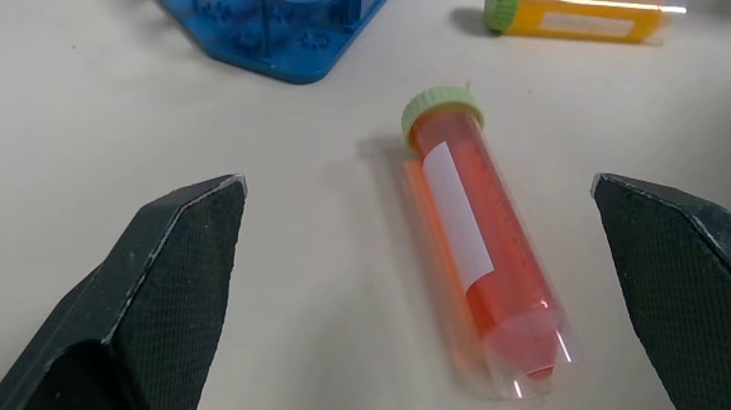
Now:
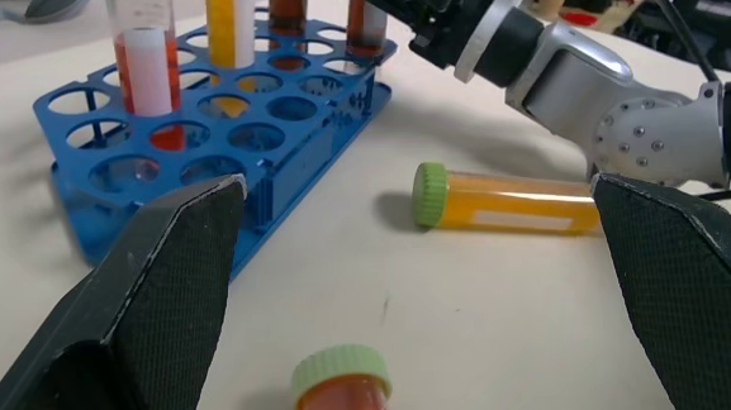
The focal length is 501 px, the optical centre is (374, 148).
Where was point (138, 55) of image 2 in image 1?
out of view
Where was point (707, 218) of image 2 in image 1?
on the gripper
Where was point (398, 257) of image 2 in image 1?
[474, 54]
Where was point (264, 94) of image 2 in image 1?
out of view
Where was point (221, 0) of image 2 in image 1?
out of view
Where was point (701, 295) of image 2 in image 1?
on the gripper
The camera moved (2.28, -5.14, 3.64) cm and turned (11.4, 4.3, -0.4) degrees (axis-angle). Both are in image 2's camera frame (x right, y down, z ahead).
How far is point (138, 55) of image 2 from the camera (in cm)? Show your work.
In image 1: out of view, so can't triangulate
Estimated depth ≈ 24.6 cm
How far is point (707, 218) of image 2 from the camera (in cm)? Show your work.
In image 1: it moves with the camera, so can't triangulate
Estimated depth ≈ 7.2 cm
